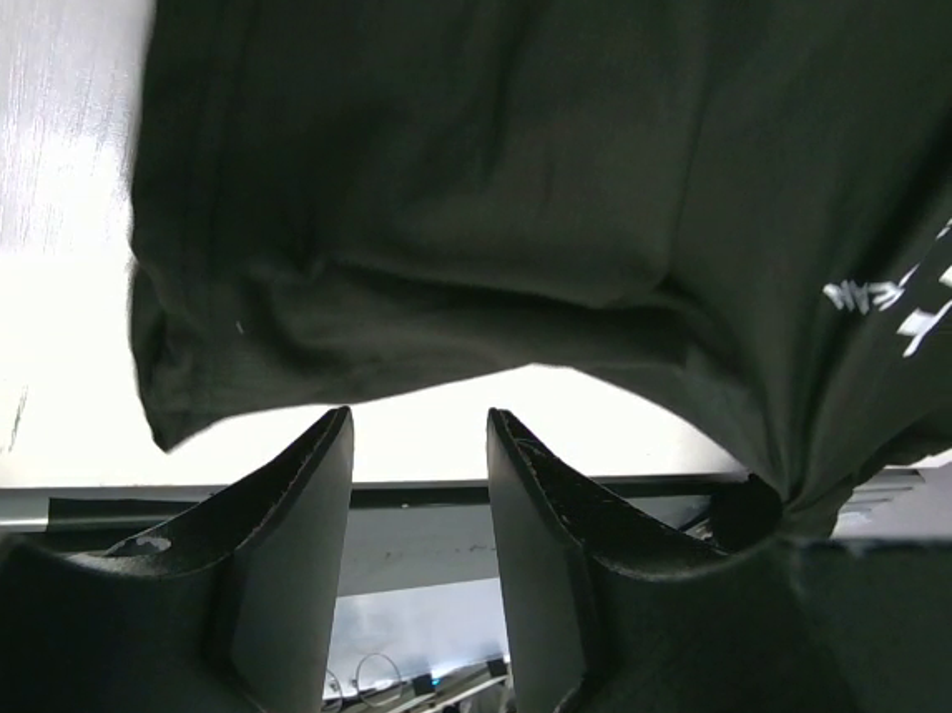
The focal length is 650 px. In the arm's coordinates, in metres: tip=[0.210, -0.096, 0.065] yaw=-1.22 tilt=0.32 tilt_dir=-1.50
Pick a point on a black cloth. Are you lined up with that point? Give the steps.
Black cloth: at (647, 165)
Going straight down, the gripper lands at: (364, 271)
Offset right in the picture ≈ 0.081 m
Offset up in the picture ≈ 0.013 m
Picture right, in the arm's axes = (cos(yaw), sin(yaw)) = (cos(-1.22), sin(-1.22)) = (0.344, -0.939)
Picture up, in the arm's axes = (-sin(yaw), cos(yaw)) = (0.939, 0.344)
Move = offset right × picture right + offset up × picture up = 0.081 × (0.344, -0.939) + 0.013 × (0.939, 0.344) = (0.040, -0.072) m
Target = tip + move = (0.210, -0.096) + (0.040, -0.072) = (0.250, -0.168) m
Length of the move = √(0.040² + (-0.072)²) = 0.082 m
Lined up (within 0.02 m)? 0.082 ≥ 0.02, so no
